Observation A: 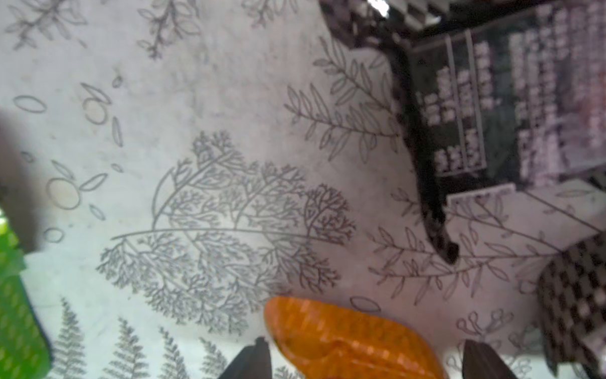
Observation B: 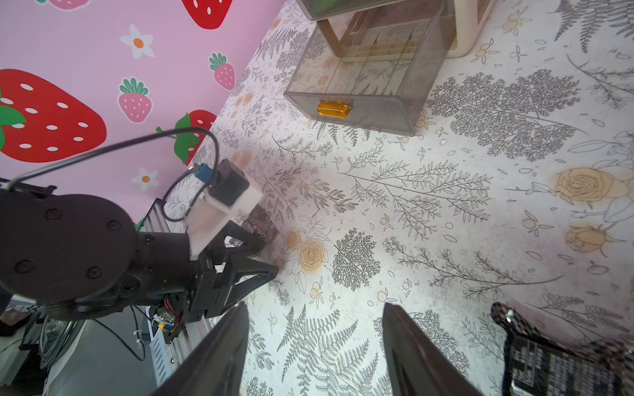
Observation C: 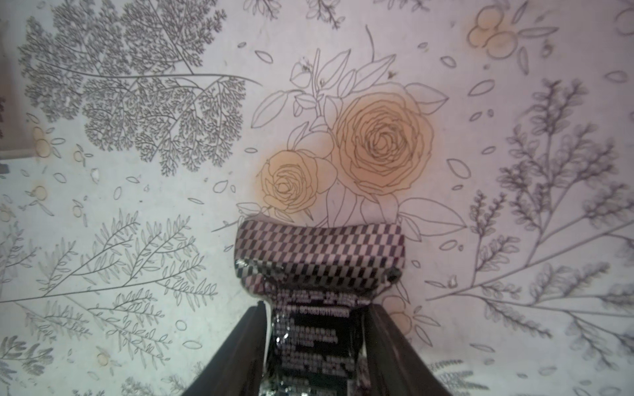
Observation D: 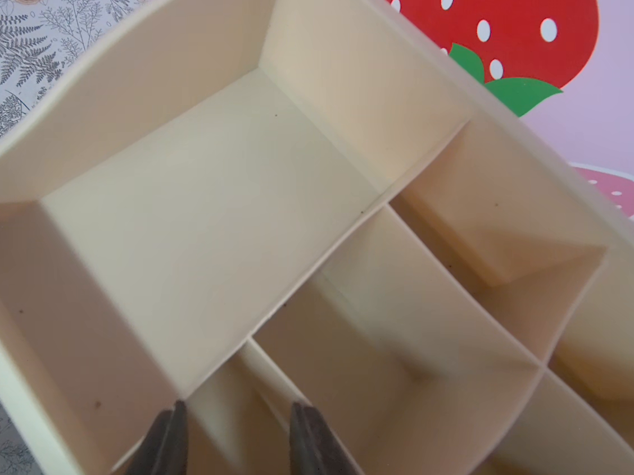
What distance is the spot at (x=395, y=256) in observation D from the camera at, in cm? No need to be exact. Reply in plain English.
The spot at (x=395, y=256) in observation D sits 13 cm from the camera.
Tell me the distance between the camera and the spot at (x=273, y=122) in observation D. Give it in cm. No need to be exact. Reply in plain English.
By my estimate, the spot at (x=273, y=122) in observation D is 17 cm from the camera.
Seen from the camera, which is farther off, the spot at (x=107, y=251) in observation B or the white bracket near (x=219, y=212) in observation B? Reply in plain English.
Ranking the spot at (x=107, y=251) in observation B and the white bracket near (x=219, y=212) in observation B by depth, the farther comes out as the white bracket near (x=219, y=212) in observation B.
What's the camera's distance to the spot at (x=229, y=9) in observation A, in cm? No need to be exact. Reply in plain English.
From the lens, the spot at (x=229, y=9) in observation A is about 8 cm away.
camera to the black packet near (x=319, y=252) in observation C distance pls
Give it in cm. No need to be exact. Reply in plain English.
Seen from the camera, the black packet near (x=319, y=252) in observation C lies at a depth of 9 cm.
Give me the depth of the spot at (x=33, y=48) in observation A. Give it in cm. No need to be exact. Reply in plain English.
The image puts the spot at (x=33, y=48) in observation A at a depth of 9 cm.
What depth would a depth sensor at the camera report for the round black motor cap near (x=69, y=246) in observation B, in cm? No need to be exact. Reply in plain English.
The depth of the round black motor cap near (x=69, y=246) in observation B is 14 cm.
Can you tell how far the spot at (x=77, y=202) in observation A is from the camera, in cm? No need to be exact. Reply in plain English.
Relative to the camera, the spot at (x=77, y=202) in observation A sits at a depth of 11 cm.
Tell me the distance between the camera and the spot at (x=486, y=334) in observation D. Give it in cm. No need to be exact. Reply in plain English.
The camera sees the spot at (x=486, y=334) in observation D at a depth of 13 cm.
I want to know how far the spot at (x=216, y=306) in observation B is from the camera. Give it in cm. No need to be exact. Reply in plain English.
Seen from the camera, the spot at (x=216, y=306) in observation B lies at a depth of 24 cm.
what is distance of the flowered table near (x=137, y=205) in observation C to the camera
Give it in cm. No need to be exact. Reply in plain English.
In camera coordinates, the flowered table near (x=137, y=205) in observation C has a depth of 12 cm.
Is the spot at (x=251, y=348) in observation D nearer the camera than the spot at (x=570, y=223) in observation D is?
yes
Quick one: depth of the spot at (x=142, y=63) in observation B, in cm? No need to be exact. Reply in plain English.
From the lens, the spot at (x=142, y=63) in observation B is about 54 cm away.
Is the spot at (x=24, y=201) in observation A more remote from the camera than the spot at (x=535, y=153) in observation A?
yes
